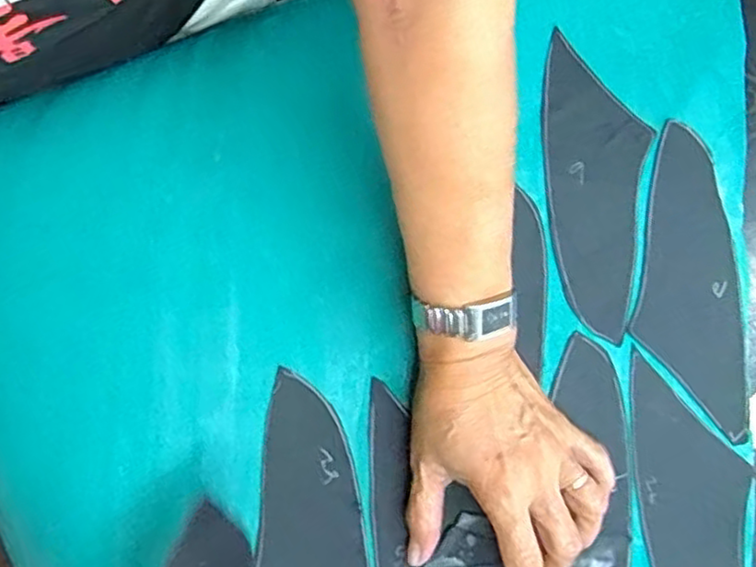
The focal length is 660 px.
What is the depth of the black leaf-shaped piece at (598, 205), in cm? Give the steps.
Edge pixels: (555, 30), (618, 342)
Actual size ≈ 21.5 cm
Apparent size = √((618 − 555)² + (342 − 30)²) = 318 px
Distance from the camera = focal length × actual size ÷ apparent size = 660 × 21.5 ÷ 318 = 44.6 cm
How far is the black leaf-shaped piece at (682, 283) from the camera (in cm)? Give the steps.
Edge pixels: (680, 124), (699, 404)
Actual size ≈ 18.5 cm
Apparent size = √((699 − 680)² + (404 − 124)²) = 281 px
Distance from the camera = focal length × actual size ÷ apparent size = 660 × 18.5 ÷ 281 = 43.5 cm
